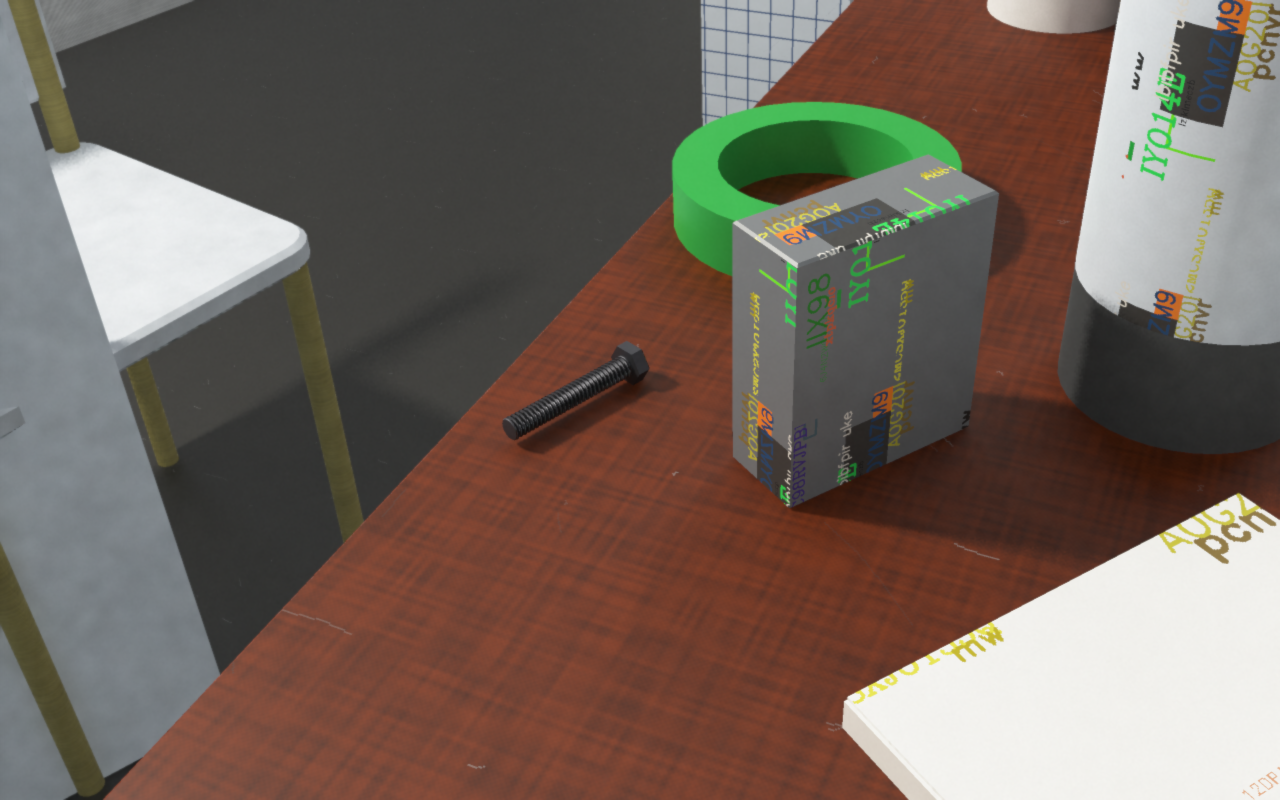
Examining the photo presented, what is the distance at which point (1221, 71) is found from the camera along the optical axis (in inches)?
13.50

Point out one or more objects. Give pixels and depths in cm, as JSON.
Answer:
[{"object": "box", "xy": [857, 324], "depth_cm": 37.0}]

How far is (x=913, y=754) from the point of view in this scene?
310mm

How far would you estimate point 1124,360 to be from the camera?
404 millimetres

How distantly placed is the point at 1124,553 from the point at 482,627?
174 millimetres

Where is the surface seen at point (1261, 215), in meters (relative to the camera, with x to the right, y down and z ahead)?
(0.166, -0.049, 0.360)

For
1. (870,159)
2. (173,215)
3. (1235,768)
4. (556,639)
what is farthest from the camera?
(173,215)

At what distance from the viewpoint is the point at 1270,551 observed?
14.11 inches

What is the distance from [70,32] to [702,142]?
291.1 centimetres

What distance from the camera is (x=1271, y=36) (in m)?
0.333

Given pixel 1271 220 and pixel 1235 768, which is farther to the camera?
pixel 1271 220

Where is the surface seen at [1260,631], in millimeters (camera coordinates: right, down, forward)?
(155, 58, 336)

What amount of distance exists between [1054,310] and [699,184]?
0.455 feet

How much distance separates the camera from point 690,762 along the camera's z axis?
0.324 meters

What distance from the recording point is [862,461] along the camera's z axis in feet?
1.321

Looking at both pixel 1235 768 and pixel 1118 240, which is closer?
pixel 1235 768

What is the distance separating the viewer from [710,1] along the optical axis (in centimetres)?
208.3

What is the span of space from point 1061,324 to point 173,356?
5.776 ft
